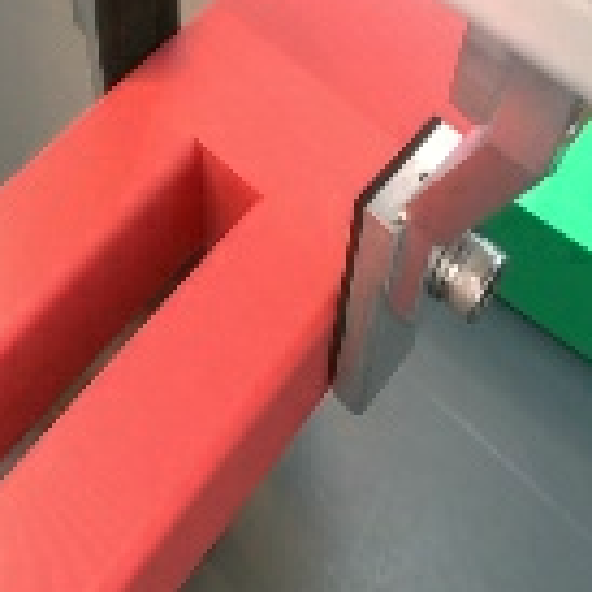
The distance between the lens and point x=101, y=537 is 104 millimetres.
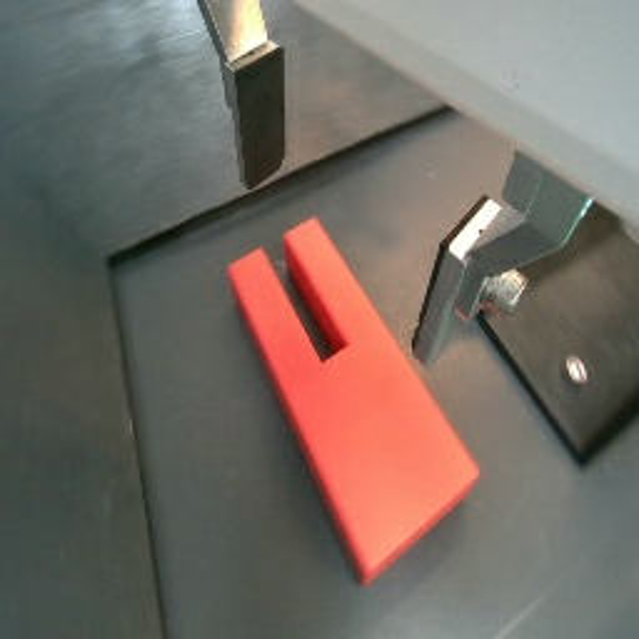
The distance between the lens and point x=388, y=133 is 324 millimetres.
